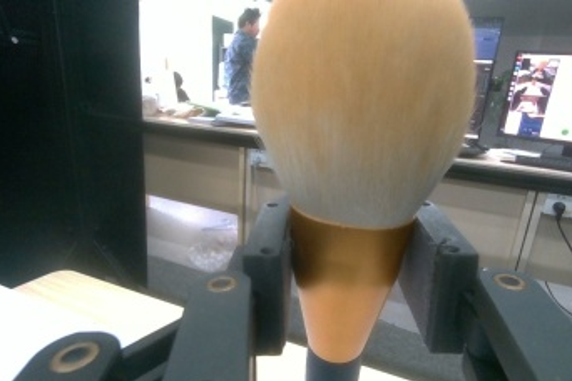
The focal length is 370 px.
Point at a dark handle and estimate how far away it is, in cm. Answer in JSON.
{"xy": [331, 380], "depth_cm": 11.0}
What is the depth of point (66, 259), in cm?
137.8
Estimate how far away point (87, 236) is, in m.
1.357
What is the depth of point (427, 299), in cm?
7.8
